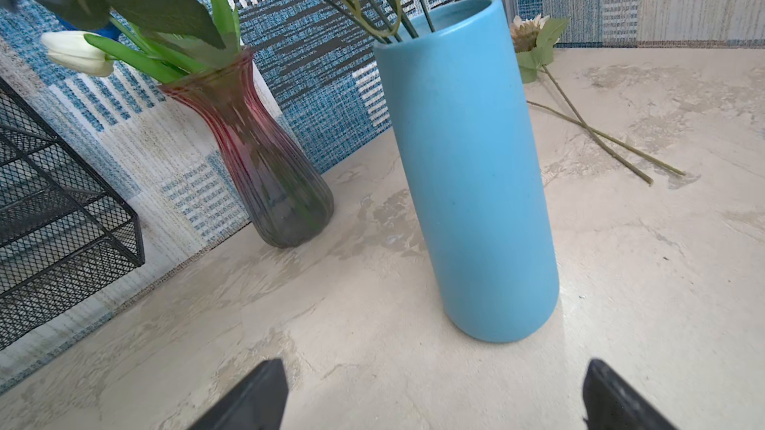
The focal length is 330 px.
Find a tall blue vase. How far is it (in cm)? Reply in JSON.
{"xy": [451, 81], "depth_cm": 15.8}
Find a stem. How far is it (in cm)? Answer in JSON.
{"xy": [585, 127], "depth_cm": 44.4}
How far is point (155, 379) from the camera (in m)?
0.334
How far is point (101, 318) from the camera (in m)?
0.440
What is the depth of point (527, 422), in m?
0.216
